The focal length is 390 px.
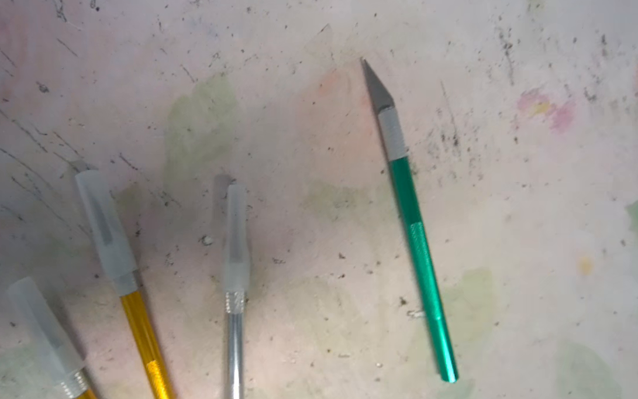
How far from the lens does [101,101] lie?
0.484 ft

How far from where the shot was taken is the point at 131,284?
0.470ft

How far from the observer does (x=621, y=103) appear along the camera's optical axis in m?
0.202

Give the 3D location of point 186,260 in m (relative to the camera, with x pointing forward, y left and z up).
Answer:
(0.154, 0.055, -0.024)

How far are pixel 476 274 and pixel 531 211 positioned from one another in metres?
0.036

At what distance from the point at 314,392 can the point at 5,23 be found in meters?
0.186

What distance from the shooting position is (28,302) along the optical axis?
0.132m

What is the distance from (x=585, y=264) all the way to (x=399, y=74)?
4.61 inches

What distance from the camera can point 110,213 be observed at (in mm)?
143

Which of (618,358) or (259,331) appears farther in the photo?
(618,358)

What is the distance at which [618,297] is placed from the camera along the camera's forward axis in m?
0.200

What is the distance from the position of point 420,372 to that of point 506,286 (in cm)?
5.2

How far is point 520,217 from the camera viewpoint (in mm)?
189

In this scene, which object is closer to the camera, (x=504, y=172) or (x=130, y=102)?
(x=130, y=102)

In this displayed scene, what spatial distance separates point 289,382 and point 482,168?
12.0 cm

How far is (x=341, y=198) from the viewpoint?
0.170m

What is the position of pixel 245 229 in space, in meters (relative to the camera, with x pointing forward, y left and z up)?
(0.160, 0.031, -0.012)

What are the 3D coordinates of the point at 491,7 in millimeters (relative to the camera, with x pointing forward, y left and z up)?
(187, -73, 78)

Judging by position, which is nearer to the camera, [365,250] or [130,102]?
[130,102]

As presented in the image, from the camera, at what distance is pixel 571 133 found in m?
0.195

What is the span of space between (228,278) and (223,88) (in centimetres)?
7.3
